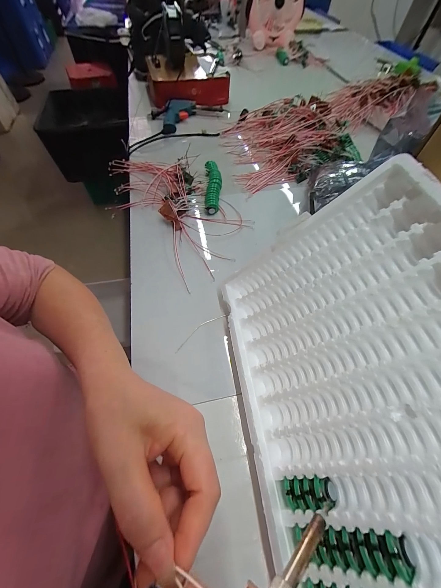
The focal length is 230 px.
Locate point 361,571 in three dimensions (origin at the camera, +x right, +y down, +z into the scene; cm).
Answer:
(10.3, 20.4, 17.0)

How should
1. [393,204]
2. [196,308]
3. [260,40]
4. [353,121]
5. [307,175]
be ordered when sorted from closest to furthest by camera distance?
[393,204] → [196,308] → [307,175] → [353,121] → [260,40]

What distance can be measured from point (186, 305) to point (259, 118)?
0.57 m

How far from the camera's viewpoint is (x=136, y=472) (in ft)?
0.43

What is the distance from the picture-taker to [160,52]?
0.78 m

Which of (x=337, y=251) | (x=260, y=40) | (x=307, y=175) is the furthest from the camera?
(x=260, y=40)

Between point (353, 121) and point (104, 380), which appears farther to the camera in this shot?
point (353, 121)

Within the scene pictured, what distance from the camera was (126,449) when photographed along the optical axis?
0.14 meters

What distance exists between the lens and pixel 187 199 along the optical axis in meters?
0.47

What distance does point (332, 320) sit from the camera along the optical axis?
0.24 meters

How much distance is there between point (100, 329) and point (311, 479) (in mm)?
241

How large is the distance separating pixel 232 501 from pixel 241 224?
41.0 centimetres

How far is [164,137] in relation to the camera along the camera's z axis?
0.61m

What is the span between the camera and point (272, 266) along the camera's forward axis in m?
0.32

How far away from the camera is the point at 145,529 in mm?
118

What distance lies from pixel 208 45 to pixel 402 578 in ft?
4.45

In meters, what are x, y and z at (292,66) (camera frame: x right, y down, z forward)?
(0.280, -0.884, 0.900)

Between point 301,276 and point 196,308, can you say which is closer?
point 301,276

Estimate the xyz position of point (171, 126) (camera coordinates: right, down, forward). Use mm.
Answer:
(-134, -461, 637)

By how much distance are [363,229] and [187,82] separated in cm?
75.0

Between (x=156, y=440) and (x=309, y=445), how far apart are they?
170 millimetres

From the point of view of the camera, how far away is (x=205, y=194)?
0.48 meters

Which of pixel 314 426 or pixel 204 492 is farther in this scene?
pixel 314 426
